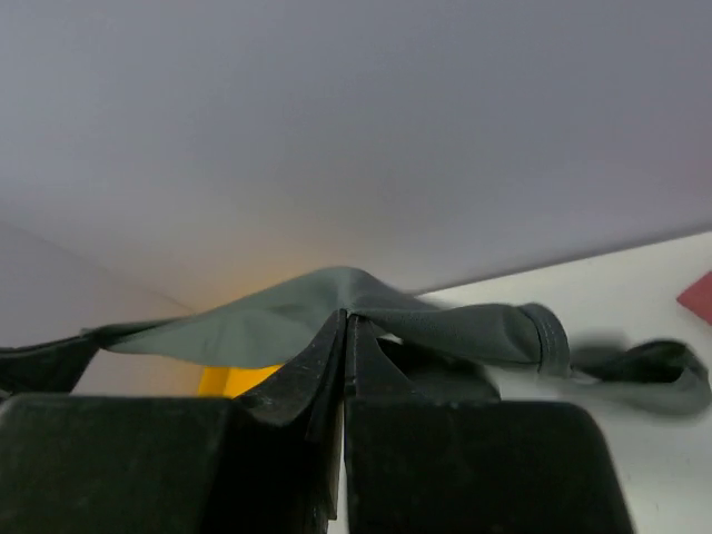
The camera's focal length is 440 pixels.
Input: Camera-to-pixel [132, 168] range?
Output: 59.5 centimeters
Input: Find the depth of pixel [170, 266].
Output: 83.7 centimeters
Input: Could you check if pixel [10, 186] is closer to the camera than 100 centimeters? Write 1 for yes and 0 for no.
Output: 1
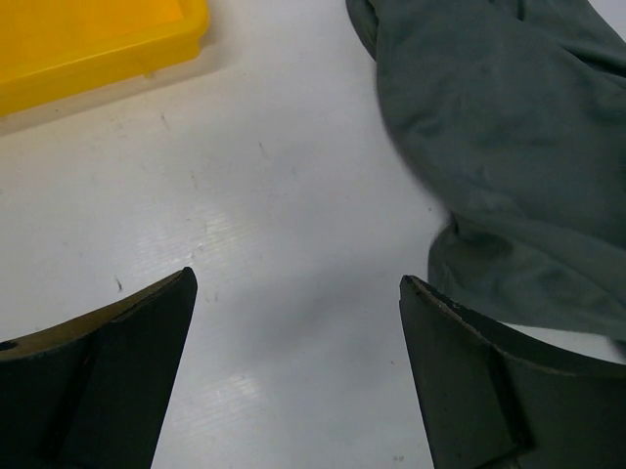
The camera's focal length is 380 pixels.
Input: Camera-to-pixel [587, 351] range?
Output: 36.5 centimeters
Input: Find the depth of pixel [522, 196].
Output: 36.2 centimeters
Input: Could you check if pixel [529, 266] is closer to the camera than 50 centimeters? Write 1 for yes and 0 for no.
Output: 1
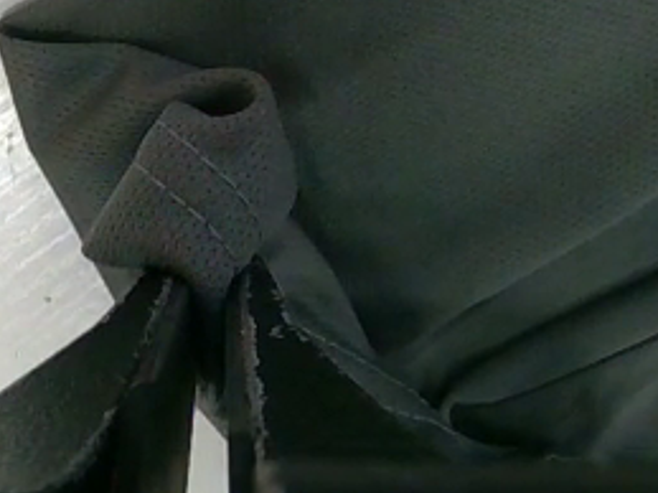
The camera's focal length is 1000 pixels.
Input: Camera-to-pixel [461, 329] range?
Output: 20.3 centimeters
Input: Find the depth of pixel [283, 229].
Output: 16.5 centimeters
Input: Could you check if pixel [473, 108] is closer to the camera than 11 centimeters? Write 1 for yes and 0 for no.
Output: 0
